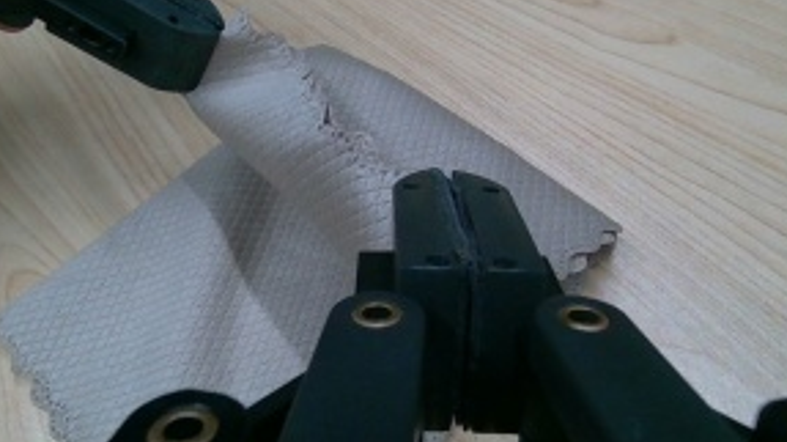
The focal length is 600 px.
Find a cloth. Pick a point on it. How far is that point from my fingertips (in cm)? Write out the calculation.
Where the fingertips would meet: at (443, 237), depth ≈ 11.2 cm
Cloth: at (185, 306), depth ≈ 17.7 cm
Ahead = object depth - fingertip depth = 17.7 - 11.2 = 6.5 cm
Right of the fingertips ≈ -7.2 cm
Down from the fingertips ≈ 2.4 cm
Straight-line distance = sqrt(ahead^2 + right^2 + down^2) = sqrt(6.5^2 + (-7.2)^2 + 2.4^2) = 10.0 cm
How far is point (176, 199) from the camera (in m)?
0.200
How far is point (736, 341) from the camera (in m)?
0.150
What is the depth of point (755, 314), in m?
0.154
